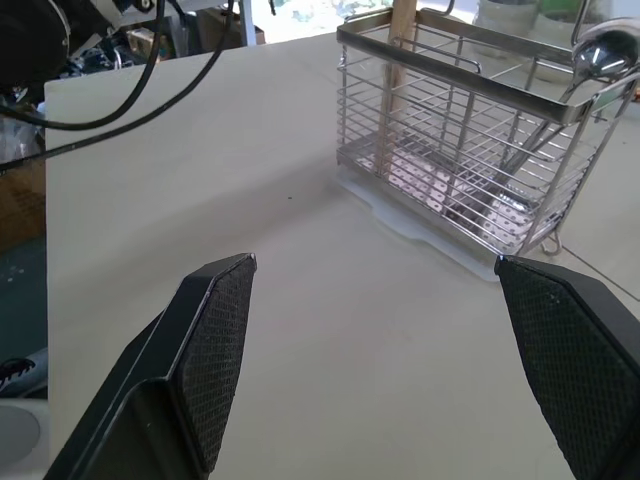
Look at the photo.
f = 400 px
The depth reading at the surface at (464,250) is 313 mm.
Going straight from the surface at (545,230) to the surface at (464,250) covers 68 mm.
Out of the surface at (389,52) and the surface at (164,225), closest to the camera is the surface at (389,52).
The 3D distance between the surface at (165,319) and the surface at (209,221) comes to 300 mm.
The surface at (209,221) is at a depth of 357 mm.
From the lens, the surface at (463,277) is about 302 mm away.
